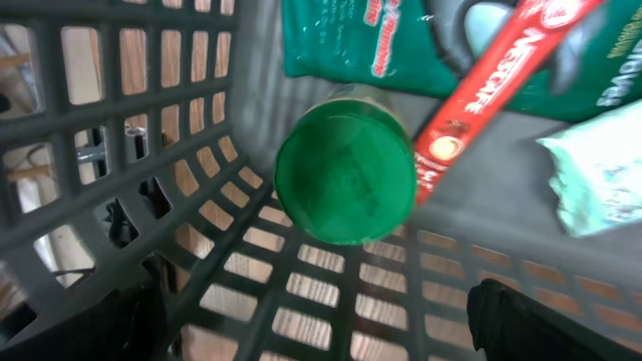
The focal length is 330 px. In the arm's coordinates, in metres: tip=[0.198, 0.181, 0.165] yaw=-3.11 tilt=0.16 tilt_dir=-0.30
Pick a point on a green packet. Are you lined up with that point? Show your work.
Green packet: pixel (404, 45)
Going straight down, the gripper lands at: (340, 202)
Gap right in the image: about 0.026 m
Gap up in the image: about 0.067 m
Image right, in the arm's axes = (cos(yaw), sin(yaw)) = (cos(-3.11), sin(-3.11)) = (-1.000, -0.032)
Image up, in the arm's axes = (-sin(yaw), cos(yaw)) = (0.032, -1.000)
Move = gap right * image right + gap up * image up = 0.026 * (-1.000, -0.032) + 0.067 * (0.032, -1.000) = (-0.024, -0.068) m
Goal = tip + move = (0.198, 0.181) + (-0.024, -0.068) = (0.174, 0.113) m
Length of the move = sqrt((-0.024)^2 + (-0.068)^2) = 0.072 m
Lined up (within 0.02 m)? 0.072 >= 0.02, so no
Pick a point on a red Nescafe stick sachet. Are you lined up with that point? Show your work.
Red Nescafe stick sachet: pixel (543, 21)
Going straight down, the gripper lands at: (340, 202)
Gap right in the image: about 0.090 m
Gap up in the image: about 0.079 m
Image right, in the arm's axes = (cos(yaw), sin(yaw)) = (cos(-3.11), sin(-3.11)) = (-1.000, -0.032)
Image up, in the arm's axes = (-sin(yaw), cos(yaw)) = (0.032, -1.000)
Move = gap right * image right + gap up * image up = 0.090 * (-1.000, -0.032) + 0.079 * (0.032, -1.000) = (-0.087, -0.082) m
Goal = tip + move = (0.198, 0.181) + (-0.087, -0.082) = (0.111, 0.099) m
Length of the move = sqrt((-0.087)^2 + (-0.082)^2) = 0.120 m
Lined up (within 0.02 m)? 0.120 >= 0.02, so no
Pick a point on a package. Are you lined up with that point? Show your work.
Package: pixel (596, 149)
Going straight down, the gripper lands at: (340, 202)
Gap right in the image: about 0.132 m
Gap up in the image: about 0.018 m
Image right, in the arm's axes = (cos(yaw), sin(yaw)) = (cos(-3.11), sin(-3.11)) = (-1.000, -0.032)
Image up, in the arm's axes = (-sin(yaw), cos(yaw)) = (0.032, -1.000)
Move = gap right * image right + gap up * image up = 0.132 * (-1.000, -0.032) + 0.018 * (0.032, -1.000) = (-0.131, -0.022) m
Goal = tip + move = (0.198, 0.181) + (-0.131, -0.022) = (0.067, 0.159) m
Length of the move = sqrt((-0.131)^2 + (-0.022)^2) = 0.133 m
Lined up (within 0.02 m)? 0.133 >= 0.02, so no
